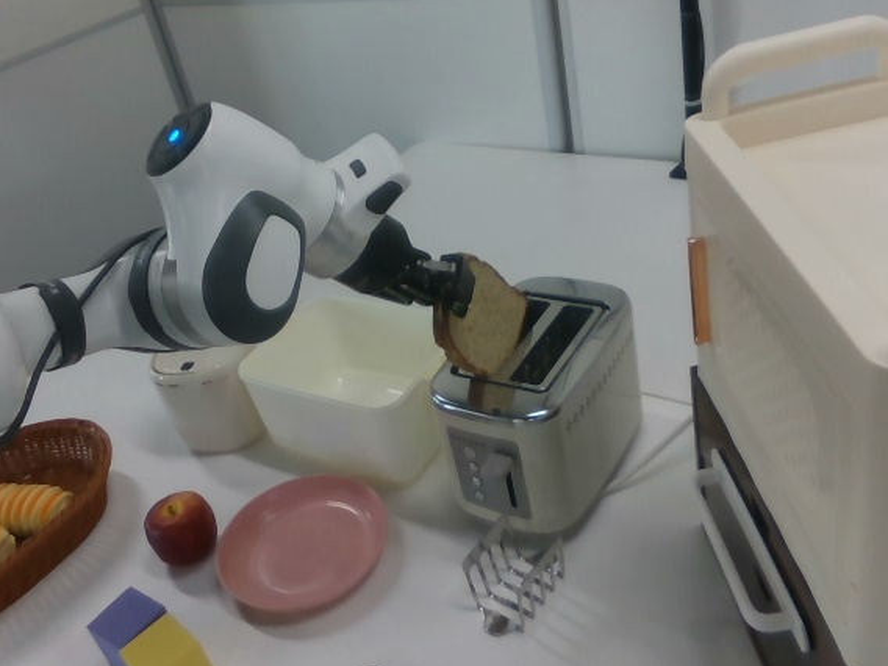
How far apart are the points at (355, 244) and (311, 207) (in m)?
0.06
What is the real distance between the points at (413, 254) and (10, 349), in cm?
38.7
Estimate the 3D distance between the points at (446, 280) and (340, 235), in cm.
12.3
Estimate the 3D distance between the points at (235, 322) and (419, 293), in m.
0.24
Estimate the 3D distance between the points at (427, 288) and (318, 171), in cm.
18.3
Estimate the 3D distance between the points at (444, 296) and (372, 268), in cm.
11.0
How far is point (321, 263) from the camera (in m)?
0.79
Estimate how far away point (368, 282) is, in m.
0.83
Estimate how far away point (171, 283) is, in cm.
69.9
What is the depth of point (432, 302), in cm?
93.0
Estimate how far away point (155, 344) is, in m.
0.76
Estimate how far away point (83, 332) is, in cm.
71.6
